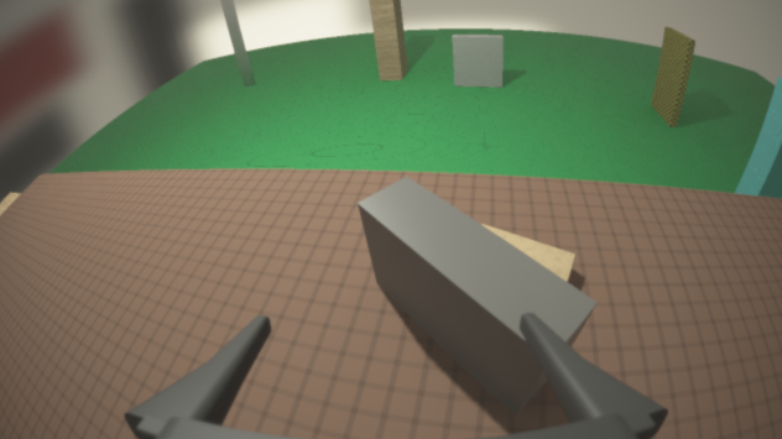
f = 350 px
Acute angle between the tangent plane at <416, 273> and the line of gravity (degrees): 0
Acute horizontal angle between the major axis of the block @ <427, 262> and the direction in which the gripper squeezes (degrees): 53
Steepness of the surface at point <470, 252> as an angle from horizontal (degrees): 0
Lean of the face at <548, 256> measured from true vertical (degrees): 90
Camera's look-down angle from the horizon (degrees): 42
